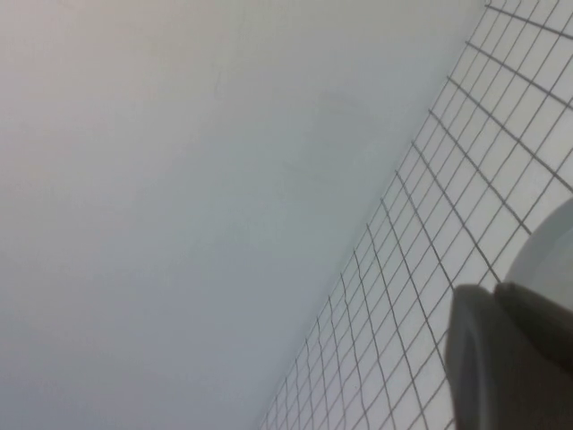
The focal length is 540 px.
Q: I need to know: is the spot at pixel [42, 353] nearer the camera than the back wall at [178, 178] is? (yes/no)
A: No.
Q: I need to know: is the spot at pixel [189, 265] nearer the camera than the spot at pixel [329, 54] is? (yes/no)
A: No.
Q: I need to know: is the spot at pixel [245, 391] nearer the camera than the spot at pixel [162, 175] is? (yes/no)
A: No.
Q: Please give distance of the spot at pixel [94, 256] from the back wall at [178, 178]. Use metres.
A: 0.204
